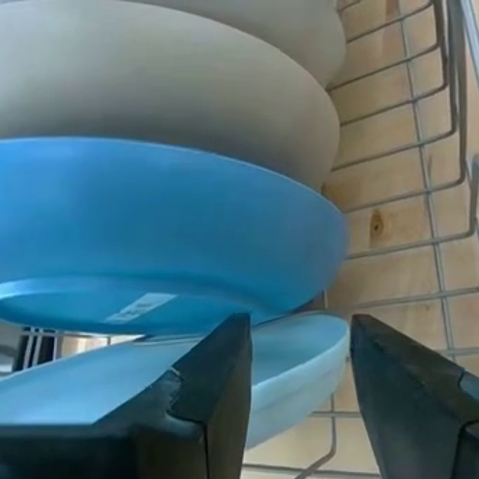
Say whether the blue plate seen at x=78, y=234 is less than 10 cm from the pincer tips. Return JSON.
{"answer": true}
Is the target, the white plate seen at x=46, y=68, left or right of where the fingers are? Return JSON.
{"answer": "left"}
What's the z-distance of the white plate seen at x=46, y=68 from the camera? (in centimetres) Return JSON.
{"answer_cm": 13.4}
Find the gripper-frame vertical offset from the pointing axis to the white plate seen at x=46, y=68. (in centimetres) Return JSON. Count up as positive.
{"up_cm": 6.2}
